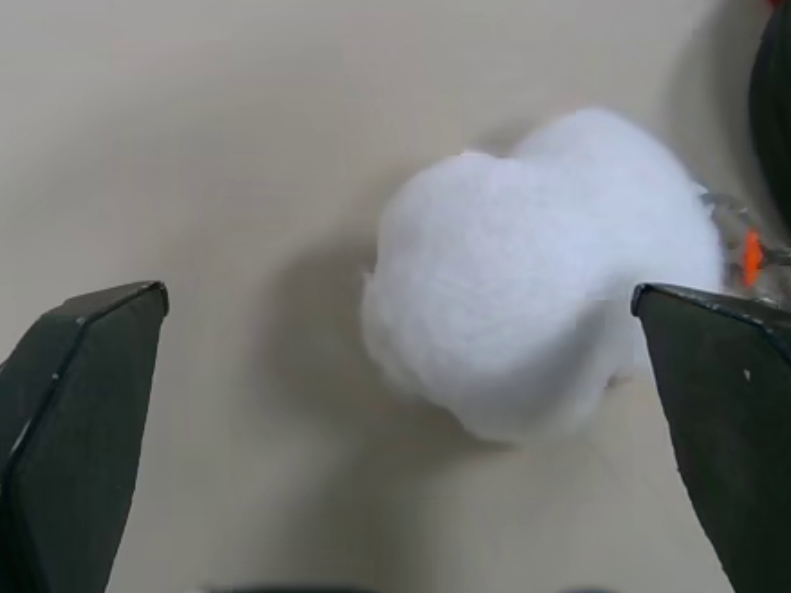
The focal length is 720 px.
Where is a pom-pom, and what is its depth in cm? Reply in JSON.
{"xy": [544, 270], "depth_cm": 10.9}
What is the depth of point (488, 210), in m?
0.114
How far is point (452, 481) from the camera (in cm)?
13.0
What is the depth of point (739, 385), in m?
0.078
